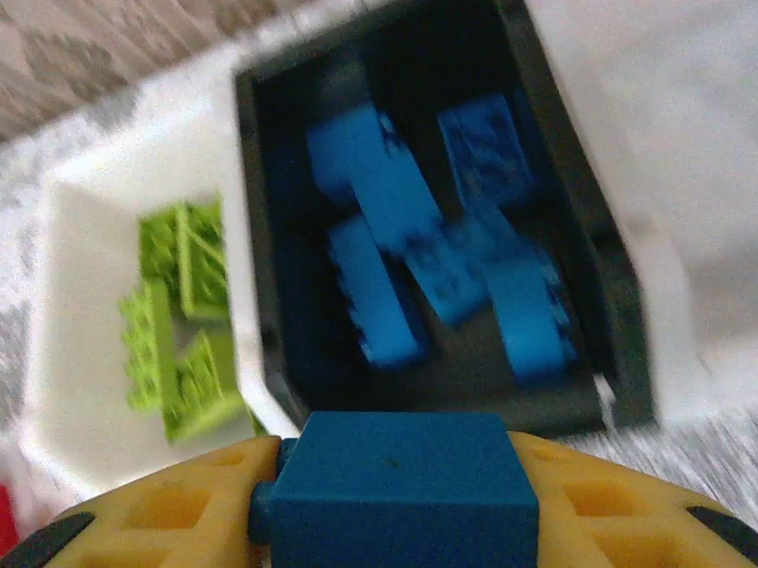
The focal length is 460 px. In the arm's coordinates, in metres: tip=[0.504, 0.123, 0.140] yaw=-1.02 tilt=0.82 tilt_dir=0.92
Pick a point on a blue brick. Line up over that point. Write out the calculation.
Blue brick: pixel (400, 473)
Spot straight below the gripper: (388, 459)
Gap right in the image ≈ 0.013 m
Gap up in the image ≈ -0.001 m
Image right, in the arm's axes = (cos(yaw), sin(yaw)) = (cos(-1.02), sin(-1.02)) = (0.523, -0.852)
Image up, in the arm's axes = (-sin(yaw), cos(yaw)) = (0.852, 0.523)
Move = gap right × image right + gap up × image up = 0.013 × (0.523, -0.852) + (-0.001) × (0.852, 0.523) = (0.006, -0.012) m
Goal = tip + move = (0.504, 0.123) + (0.006, -0.012) = (0.510, 0.111) m
Length of the move = √(0.006² + (-0.012)²) = 0.013 m
Already lined up (within 0.02 m)? 0.013 < 0.02, so yes
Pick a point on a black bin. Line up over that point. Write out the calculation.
Black bin: pixel (256, 237)
Spot straight below the gripper: (388, 459)
Gap right in the image ≈ -0.067 m
Gap up in the image ≈ 0.076 m
Image right, in the arm's axes = (cos(yaw), sin(yaw)) = (cos(-1.02), sin(-1.02)) = (0.523, -0.852)
Image up, in the arm's axes = (-sin(yaw), cos(yaw)) = (0.852, 0.523)
Move = gap right × image right + gap up × image up = -0.067 × (0.523, -0.852) + 0.076 × (0.852, 0.523) = (0.030, 0.097) m
Goal = tip + move = (0.504, 0.123) + (0.030, 0.097) = (0.534, 0.220) m
Length of the move = √(0.030² + 0.097²) = 0.102 m
Already lined up (within 0.02 m)? 0.102 ≥ 0.02, so no
